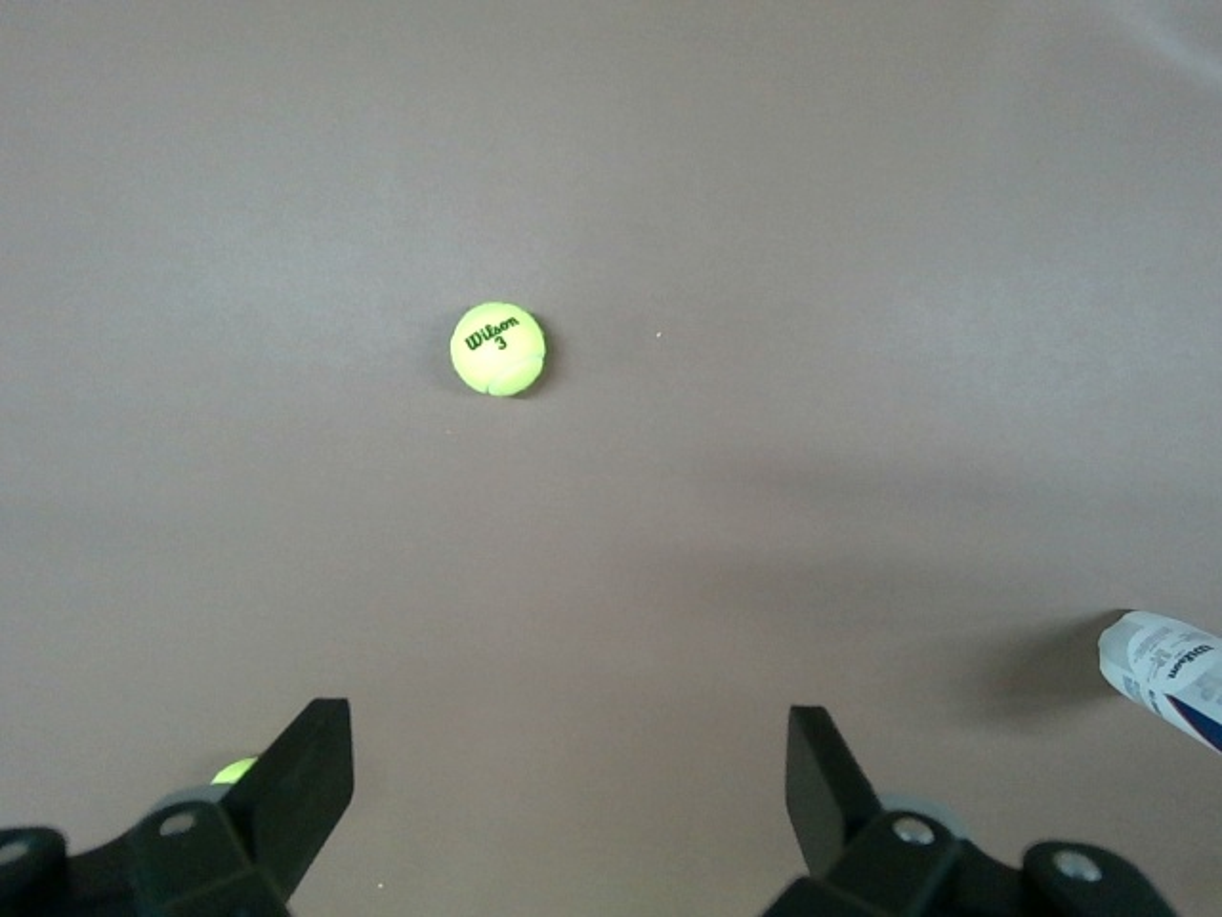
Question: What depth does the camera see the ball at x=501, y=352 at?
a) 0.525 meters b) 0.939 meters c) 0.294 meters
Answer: a)

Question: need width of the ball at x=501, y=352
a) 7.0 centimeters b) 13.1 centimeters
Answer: a)

